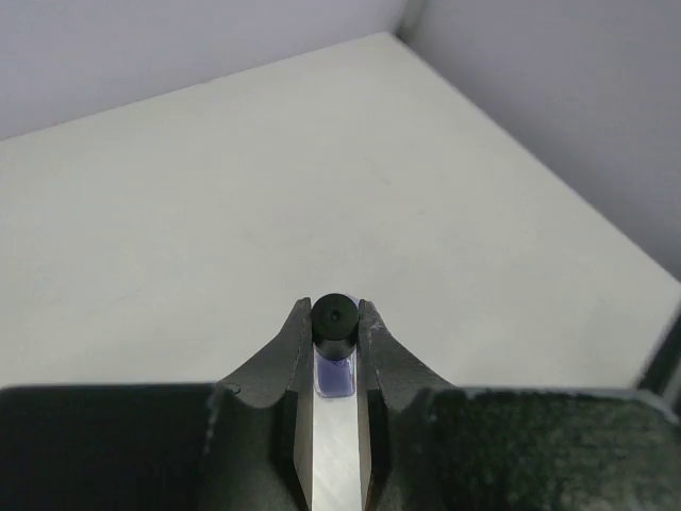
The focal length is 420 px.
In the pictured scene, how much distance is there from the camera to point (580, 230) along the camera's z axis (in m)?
0.645

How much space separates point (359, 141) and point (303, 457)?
59.4cm

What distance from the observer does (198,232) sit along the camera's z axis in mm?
488

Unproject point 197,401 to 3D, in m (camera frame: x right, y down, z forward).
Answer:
(-0.012, 0.012, 0.034)

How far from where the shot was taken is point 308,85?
669 millimetres

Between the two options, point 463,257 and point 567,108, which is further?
point 567,108

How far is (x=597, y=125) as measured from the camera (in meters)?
0.665

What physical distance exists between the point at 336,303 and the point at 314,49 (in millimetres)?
698

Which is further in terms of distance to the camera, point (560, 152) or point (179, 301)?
point (560, 152)

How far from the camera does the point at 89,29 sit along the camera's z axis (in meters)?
0.454

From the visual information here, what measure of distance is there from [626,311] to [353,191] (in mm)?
418

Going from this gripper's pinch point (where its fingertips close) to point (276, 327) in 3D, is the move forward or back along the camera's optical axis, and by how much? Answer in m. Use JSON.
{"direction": "forward", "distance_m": 0.304}

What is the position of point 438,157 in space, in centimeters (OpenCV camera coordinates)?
(15.1, -16.5, 65.6)

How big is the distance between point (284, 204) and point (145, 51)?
25.6 cm

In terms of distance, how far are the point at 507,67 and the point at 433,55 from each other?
15.7cm

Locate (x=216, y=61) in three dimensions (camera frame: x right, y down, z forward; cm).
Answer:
(-18.2, -28.9, 59.7)

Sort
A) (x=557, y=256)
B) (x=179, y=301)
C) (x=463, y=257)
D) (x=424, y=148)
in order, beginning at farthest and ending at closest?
(x=424, y=148)
(x=557, y=256)
(x=463, y=257)
(x=179, y=301)

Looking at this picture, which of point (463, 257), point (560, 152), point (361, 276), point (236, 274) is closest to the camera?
point (236, 274)

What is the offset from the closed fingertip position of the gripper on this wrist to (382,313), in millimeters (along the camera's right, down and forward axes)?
(49, 43, 343)

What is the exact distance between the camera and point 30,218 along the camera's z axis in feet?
1.466

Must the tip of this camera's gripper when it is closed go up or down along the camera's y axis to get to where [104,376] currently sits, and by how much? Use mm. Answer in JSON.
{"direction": "down", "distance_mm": 90}

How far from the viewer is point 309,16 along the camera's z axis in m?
0.650

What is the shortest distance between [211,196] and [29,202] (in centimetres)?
19.4

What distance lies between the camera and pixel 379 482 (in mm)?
64

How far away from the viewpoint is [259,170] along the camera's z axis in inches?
21.93

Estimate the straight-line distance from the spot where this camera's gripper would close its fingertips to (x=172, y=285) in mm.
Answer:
349

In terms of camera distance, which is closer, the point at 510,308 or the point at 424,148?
the point at 510,308
